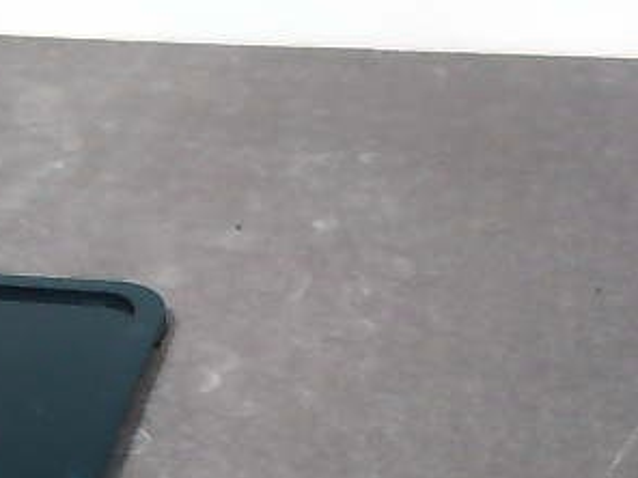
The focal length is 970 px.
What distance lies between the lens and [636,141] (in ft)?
1.889

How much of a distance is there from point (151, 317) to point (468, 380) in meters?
0.122

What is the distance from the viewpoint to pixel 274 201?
1.609ft

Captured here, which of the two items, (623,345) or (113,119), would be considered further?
(113,119)

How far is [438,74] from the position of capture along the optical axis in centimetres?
67.0

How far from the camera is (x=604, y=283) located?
1.416ft

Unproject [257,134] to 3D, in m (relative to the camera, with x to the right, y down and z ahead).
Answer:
(-0.035, -0.060, 0.566)

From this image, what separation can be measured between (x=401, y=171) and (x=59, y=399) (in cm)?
25.6

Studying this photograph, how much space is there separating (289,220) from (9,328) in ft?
0.506

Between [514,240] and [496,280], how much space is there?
0.041m

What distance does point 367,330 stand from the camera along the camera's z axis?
38.8 cm

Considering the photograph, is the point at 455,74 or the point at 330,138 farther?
the point at 455,74

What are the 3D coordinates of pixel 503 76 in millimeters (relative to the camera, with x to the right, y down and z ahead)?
(118, -104, 669)

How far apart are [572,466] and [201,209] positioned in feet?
0.741

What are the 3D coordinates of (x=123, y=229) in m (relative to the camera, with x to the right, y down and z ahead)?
(-0.092, -0.005, 0.456)

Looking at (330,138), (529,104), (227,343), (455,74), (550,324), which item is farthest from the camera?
(455,74)

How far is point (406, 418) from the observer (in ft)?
1.112

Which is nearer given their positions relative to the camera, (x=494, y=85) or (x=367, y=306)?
(x=367, y=306)

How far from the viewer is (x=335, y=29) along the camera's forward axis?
708 millimetres

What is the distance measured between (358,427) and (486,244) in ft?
0.503

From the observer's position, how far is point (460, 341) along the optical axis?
1.263 feet

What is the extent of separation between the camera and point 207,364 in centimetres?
36.0

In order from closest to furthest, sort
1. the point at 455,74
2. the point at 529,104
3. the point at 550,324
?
the point at 550,324 → the point at 529,104 → the point at 455,74
